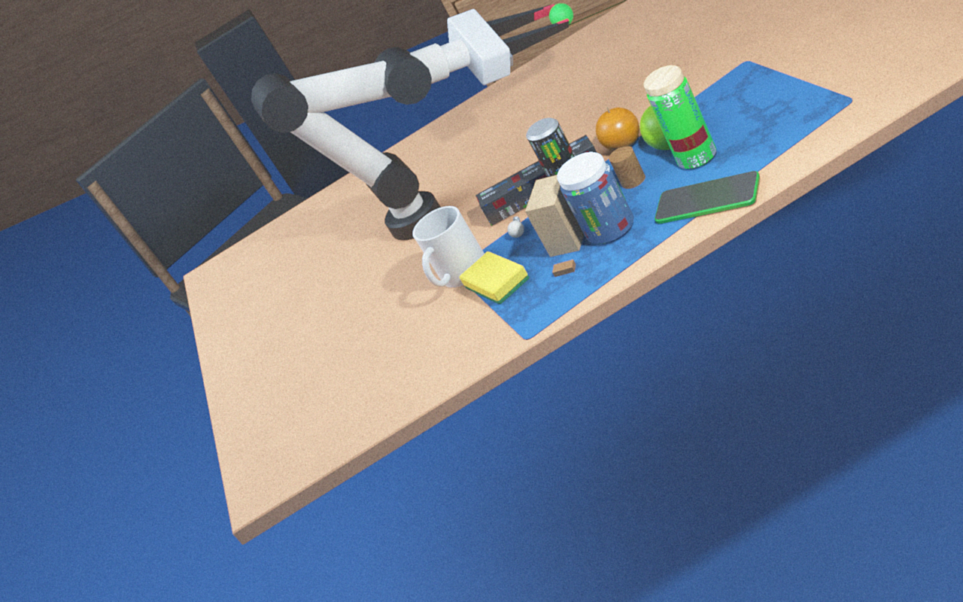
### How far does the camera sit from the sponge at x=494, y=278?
~5.8 ft

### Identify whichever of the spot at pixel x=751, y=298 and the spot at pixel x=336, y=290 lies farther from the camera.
The spot at pixel x=751, y=298

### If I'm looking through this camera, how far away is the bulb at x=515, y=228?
~6.1 ft

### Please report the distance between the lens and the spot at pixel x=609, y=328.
~9.8 ft

